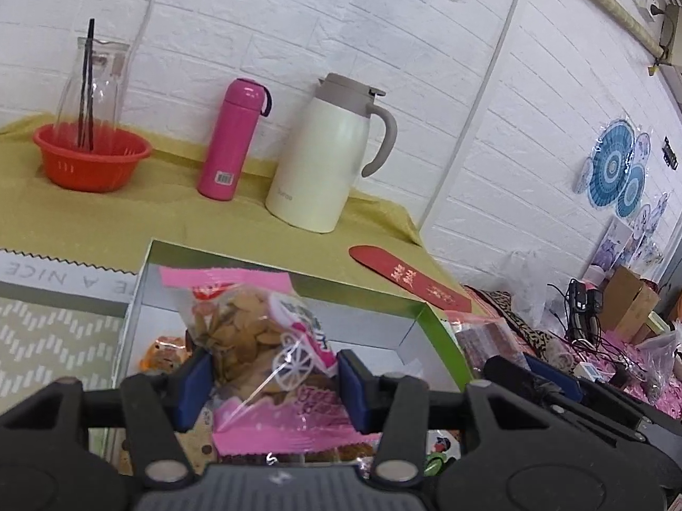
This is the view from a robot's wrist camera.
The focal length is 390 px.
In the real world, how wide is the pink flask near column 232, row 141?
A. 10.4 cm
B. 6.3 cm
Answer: B. 6.3 cm
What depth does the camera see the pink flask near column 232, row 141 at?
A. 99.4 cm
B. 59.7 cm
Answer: B. 59.7 cm
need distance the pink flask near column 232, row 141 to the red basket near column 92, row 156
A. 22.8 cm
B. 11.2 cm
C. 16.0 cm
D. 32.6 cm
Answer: A. 22.8 cm
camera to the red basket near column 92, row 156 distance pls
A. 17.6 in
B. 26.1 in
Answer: A. 17.6 in
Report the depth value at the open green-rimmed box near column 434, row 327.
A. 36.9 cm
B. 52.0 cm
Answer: A. 36.9 cm
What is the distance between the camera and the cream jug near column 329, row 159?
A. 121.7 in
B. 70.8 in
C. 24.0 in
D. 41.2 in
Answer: C. 24.0 in
